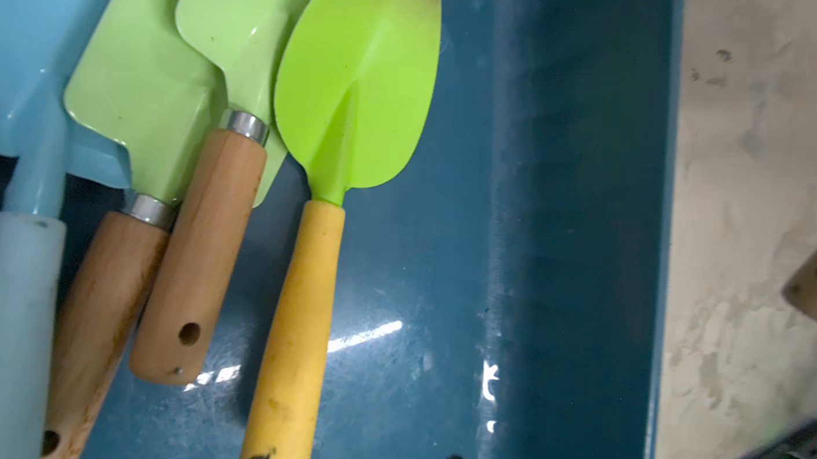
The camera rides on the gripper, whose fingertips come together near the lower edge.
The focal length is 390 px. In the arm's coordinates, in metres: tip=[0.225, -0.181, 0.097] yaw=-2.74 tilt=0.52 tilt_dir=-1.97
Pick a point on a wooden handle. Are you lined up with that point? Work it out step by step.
Wooden handle: at (200, 259)
Going straight down, the gripper lands at: (310, 356)
Offset right in the picture ≈ -0.035 m
Offset up in the picture ≈ 0.037 m
Picture right, in the arm's axes = (cos(yaw), sin(yaw)) = (cos(-2.74), sin(-2.74)) = (-0.920, -0.391)
Picture up, in the arm's axes = (-sin(yaw), cos(yaw)) = (0.391, -0.920)
Move = offset right × picture right + offset up × picture up = -0.035 × (-0.920, -0.391) + 0.037 × (0.391, -0.920) = (0.047, -0.020) m
Target = tip + move = (0.225, -0.181) + (0.047, -0.020) = (0.272, -0.201) m
Length of the move = √(0.047² + (-0.020)²) = 0.051 m
Lined up (within 0.02 m)? 0.051 ≥ 0.02, so no
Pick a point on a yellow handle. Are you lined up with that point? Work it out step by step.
Yellow handle: at (293, 367)
Going straight down, the gripper lands at: (310, 356)
Offset right in the picture ≈ -0.007 m
Offset up in the picture ≈ -0.003 m
Picture right, in the arm's axes = (cos(yaw), sin(yaw)) = (cos(-2.74), sin(-2.74)) = (-0.920, -0.391)
Picture up, in the arm's axes = (-sin(yaw), cos(yaw)) = (0.391, -0.920)
Move = offset right × picture right + offset up × picture up = -0.007 × (-0.920, -0.391) + (-0.003) × (0.391, -0.920) = (0.005, 0.005) m
Target = tip + move = (0.225, -0.181) + (0.005, 0.005) = (0.230, -0.176) m
Length of the move = √(0.005² + 0.005²) = 0.007 m
Lined up (within 0.02 m)? 0.007 < 0.02, so yes
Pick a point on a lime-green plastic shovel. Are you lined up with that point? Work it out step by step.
Lime-green plastic shovel: at (358, 68)
Going straight down, the gripper lands at: (310, 356)
Offset right in the picture ≈ 0.024 m
Offset up in the picture ≈ 0.101 m
Picture right, in the arm's axes = (cos(yaw), sin(yaw)) = (cos(-2.74), sin(-2.74)) = (-0.920, -0.391)
Picture up, in the arm's axes = (-sin(yaw), cos(yaw)) = (0.391, -0.920)
Move = offset right × picture right + offset up × picture up = 0.024 × (-0.920, -0.391) + 0.101 × (0.391, -0.920) = (0.017, -0.102) m
Target = tip + move = (0.225, -0.181) + (0.017, -0.102) = (0.242, -0.283) m
Length of the move = √(0.017² + (-0.102)²) = 0.103 m
Lined up (within 0.02 m)? 0.103 ≥ 0.02, so no
